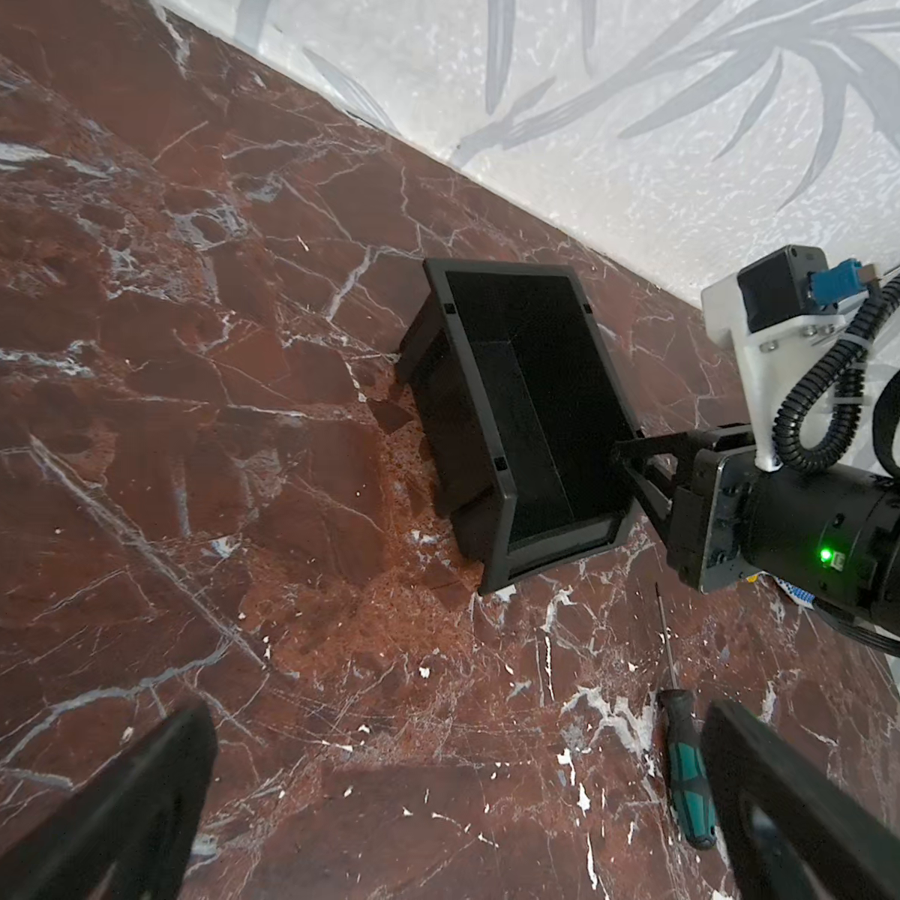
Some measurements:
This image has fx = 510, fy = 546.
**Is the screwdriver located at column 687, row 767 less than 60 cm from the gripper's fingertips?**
Yes

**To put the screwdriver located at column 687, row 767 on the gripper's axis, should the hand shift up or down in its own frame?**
Down

